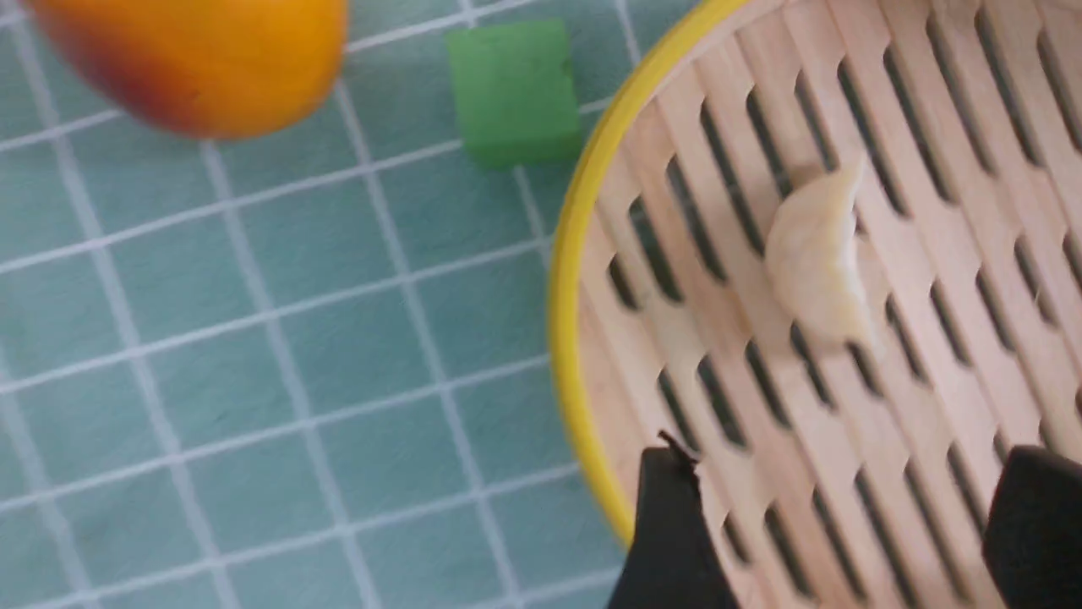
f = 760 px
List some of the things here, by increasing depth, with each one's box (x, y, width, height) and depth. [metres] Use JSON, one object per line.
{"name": "orange mango", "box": [24, 0, 323, 139], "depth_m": 0.190}
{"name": "white dumpling", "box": [765, 157, 115, 194], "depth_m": 0.205}
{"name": "green cube", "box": [446, 20, 136, 148], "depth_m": 0.209}
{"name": "round wooden steamer tray", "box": [550, 0, 532, 609], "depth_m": 0.220}

